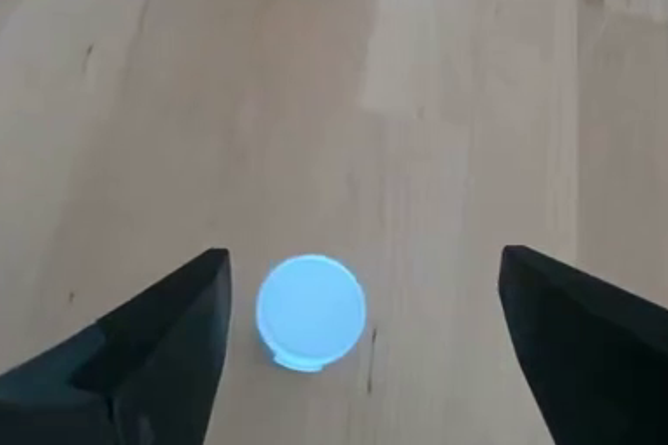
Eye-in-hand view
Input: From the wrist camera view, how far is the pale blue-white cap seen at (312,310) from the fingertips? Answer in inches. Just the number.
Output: 1.3
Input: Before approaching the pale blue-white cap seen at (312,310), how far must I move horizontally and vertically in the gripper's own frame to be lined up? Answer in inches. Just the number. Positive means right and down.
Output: -0.5, 0.9
